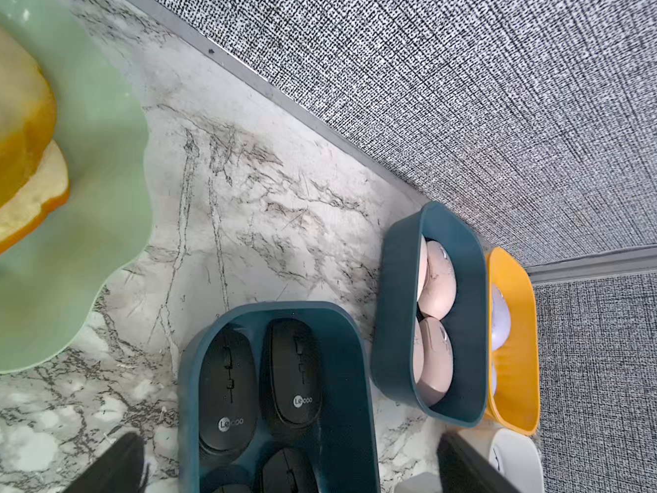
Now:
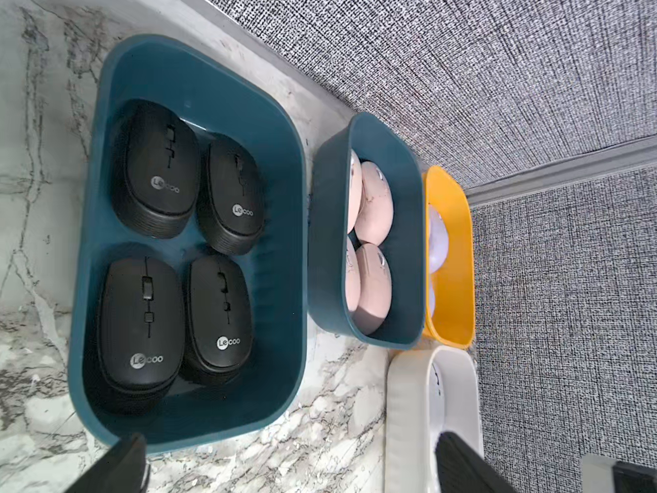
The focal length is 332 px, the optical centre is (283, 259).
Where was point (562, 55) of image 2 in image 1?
[630, 157]
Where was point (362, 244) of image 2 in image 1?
[425, 317]
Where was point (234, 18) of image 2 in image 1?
[325, 120]
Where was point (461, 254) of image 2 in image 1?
[524, 333]
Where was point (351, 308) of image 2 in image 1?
[416, 380]
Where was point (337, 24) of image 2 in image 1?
[411, 126]
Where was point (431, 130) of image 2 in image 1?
[493, 212]
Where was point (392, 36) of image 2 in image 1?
[461, 137]
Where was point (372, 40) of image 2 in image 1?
[442, 139]
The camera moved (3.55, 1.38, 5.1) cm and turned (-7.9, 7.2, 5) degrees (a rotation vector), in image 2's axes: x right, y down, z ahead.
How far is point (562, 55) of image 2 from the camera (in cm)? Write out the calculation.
Same point in image 1: (630, 157)
Lens distortion: small, but non-square pixels can throw off triangulation
Estimated depth: about 41.3 cm
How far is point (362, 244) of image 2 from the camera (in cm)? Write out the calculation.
Same point in image 1: (425, 317)
Lens distortion: small
With the camera's turn undone = (425, 317) rotated by (7.9, -7.2, -5) degrees = (379, 259)
Disparity in x = 379 - 362 = 17 px
Pixels from centre = 379 - 283 = 96 px
Depth = (focal length * move right - pixels from centre * move ahead) / disparity = (332 * 3.55 - 96 * 5.1) / 17 = (1178.6 - 489.6) / 17 = 689 / 17 = 40.5 cm
